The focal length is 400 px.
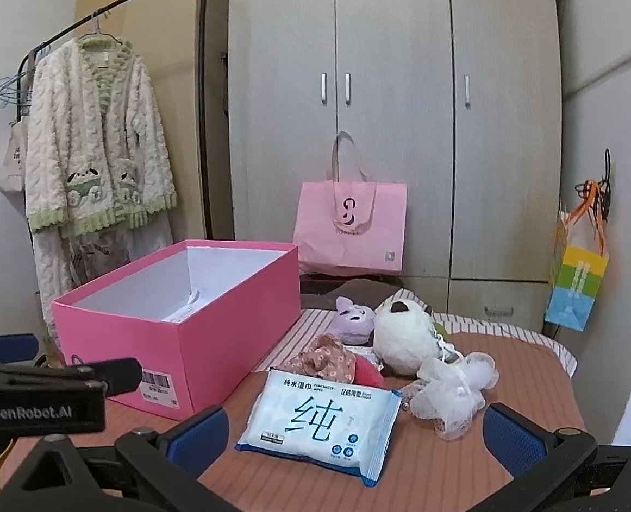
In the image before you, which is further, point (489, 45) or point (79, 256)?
point (79, 256)

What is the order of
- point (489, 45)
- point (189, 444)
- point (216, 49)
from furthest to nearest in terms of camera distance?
1. point (216, 49)
2. point (489, 45)
3. point (189, 444)

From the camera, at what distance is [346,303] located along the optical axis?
1.854 ft

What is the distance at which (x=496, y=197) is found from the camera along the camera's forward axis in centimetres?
114.5

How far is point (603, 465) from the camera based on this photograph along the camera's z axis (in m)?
0.06

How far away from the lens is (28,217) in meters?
0.93

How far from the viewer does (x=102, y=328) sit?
361 mm

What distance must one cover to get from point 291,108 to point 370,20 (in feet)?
1.21

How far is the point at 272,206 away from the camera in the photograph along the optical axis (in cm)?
128.0

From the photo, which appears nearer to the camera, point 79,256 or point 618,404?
point 618,404

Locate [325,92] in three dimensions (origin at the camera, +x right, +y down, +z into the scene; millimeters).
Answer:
(22, -498, 1160)

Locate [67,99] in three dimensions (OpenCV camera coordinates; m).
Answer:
(-0.731, -0.486, 0.969)

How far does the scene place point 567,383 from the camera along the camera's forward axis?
16.05 inches

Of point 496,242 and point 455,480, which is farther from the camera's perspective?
point 496,242

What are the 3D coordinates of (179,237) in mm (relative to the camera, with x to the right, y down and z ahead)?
(-521, -82, 1501)

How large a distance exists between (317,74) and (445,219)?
592 millimetres

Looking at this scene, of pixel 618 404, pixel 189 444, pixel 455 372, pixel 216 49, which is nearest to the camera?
pixel 189 444

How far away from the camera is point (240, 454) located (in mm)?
314

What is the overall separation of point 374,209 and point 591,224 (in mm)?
581

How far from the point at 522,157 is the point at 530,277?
39.4 cm

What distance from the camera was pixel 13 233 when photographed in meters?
1.34

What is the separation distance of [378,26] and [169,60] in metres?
0.75

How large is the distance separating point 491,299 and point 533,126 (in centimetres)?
58.1
